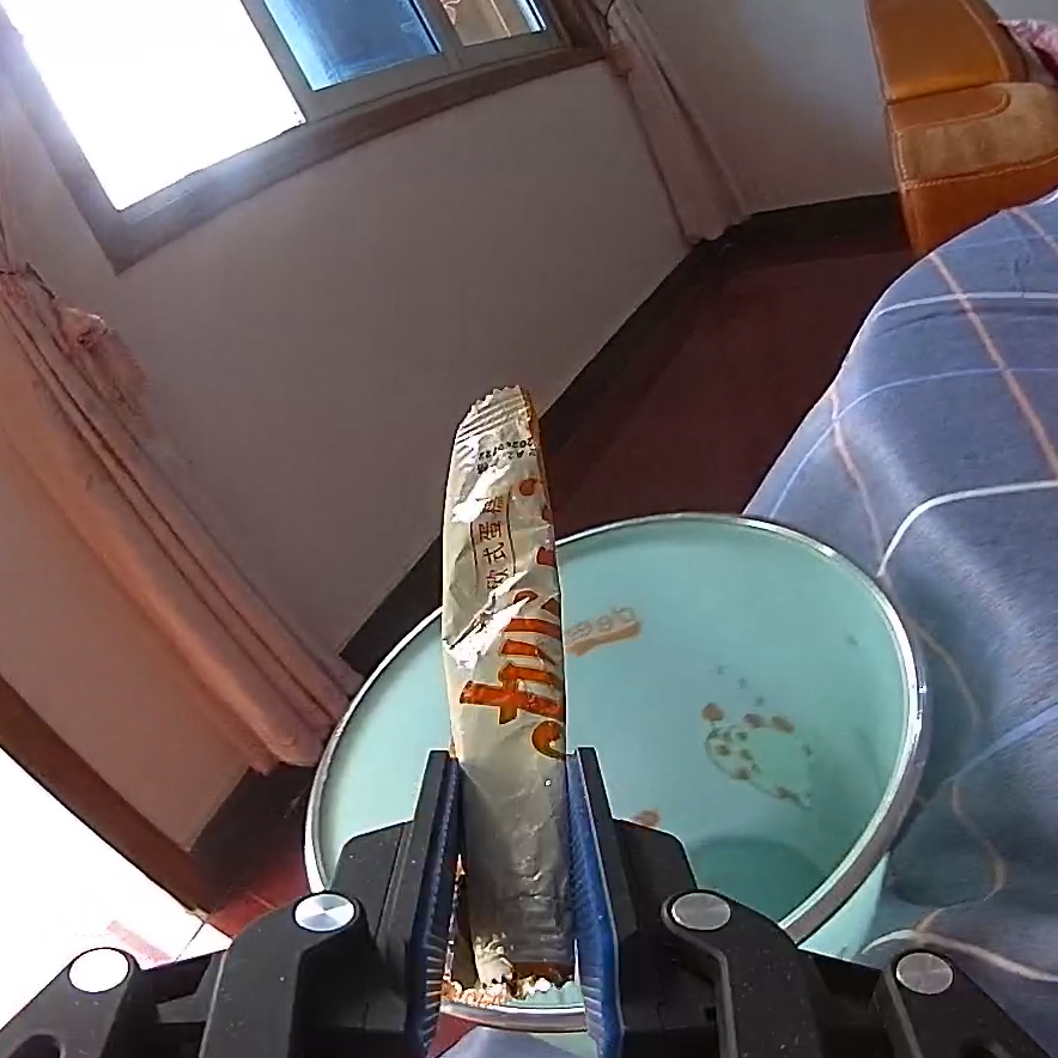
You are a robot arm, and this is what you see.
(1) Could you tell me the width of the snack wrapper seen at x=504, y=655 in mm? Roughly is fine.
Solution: around 21 millimeters
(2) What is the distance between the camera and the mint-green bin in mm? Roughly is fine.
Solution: around 349 millimeters
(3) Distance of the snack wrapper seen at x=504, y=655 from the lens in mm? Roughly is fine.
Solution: around 141 millimeters
